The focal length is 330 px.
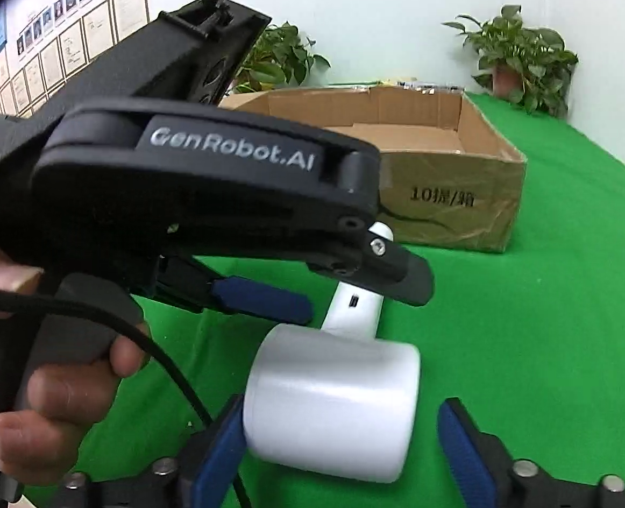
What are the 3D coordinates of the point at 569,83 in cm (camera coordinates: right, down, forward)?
(72.3, -55.6, 66.5)

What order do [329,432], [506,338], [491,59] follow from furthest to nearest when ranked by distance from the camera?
[491,59]
[506,338]
[329,432]

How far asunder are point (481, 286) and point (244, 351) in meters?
0.154

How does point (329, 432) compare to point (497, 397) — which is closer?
point (329, 432)

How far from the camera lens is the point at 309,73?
114.9cm

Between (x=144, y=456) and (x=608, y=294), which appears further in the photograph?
(x=608, y=294)

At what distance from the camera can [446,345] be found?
0.535 feet

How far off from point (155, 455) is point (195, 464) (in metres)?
0.084

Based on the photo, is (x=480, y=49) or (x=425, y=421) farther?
(x=480, y=49)

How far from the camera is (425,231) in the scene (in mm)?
224

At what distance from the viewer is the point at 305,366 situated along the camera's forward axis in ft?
0.357

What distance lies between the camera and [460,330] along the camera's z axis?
170 mm

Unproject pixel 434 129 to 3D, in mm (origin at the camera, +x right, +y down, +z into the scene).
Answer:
(180, -199, 464)

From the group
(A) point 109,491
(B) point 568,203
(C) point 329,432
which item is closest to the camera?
(A) point 109,491

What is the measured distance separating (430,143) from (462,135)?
2.13 inches

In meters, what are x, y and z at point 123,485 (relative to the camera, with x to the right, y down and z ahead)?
(-0.053, 0.057, 0.061)

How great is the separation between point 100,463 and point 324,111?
1.724ft

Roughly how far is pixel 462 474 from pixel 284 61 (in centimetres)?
116.9

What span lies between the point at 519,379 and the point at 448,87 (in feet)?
3.270

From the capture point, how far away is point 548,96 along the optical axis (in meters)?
0.703

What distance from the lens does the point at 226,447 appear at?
0.086 meters

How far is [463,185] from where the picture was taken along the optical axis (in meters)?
0.197

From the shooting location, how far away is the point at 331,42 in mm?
1060
